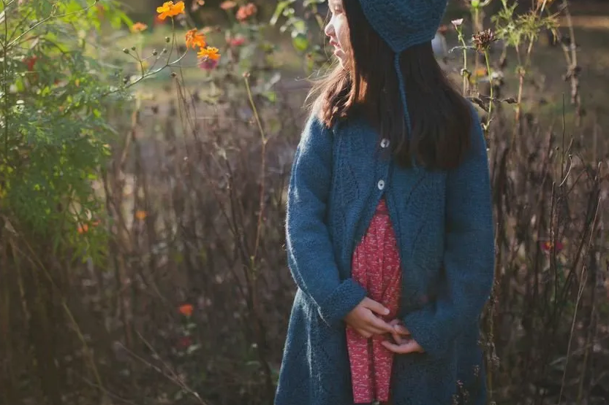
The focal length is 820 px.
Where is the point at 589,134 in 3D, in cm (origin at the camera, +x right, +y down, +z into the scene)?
(145, -35, 422)

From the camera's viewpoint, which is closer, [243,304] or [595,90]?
[243,304]

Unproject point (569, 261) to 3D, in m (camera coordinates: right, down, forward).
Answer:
(0.76, 0.17, 2.40)

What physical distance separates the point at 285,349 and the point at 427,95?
70cm

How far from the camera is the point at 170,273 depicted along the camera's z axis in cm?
314

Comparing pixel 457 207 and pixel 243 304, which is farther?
pixel 243 304

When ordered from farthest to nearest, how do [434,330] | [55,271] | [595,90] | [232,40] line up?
[595,90], [232,40], [55,271], [434,330]

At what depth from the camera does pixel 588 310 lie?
2541mm

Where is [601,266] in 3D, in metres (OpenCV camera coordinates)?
(0.98, 0.21, 2.75)

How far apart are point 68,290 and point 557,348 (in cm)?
159

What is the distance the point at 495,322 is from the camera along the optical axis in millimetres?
2391

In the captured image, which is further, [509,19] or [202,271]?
[202,271]

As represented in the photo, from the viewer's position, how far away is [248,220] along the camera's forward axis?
9.38ft

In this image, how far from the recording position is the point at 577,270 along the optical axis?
2613 mm

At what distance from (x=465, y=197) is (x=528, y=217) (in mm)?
666

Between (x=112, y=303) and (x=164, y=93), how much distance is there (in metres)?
7.26

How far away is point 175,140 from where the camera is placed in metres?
3.61

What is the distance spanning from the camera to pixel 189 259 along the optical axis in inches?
115

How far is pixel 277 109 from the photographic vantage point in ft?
11.4

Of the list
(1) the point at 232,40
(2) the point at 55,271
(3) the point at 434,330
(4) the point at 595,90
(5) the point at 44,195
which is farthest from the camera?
(4) the point at 595,90

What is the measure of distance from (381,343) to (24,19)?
4.14 feet

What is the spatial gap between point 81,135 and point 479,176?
1070 mm

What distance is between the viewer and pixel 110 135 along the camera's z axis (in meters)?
2.44
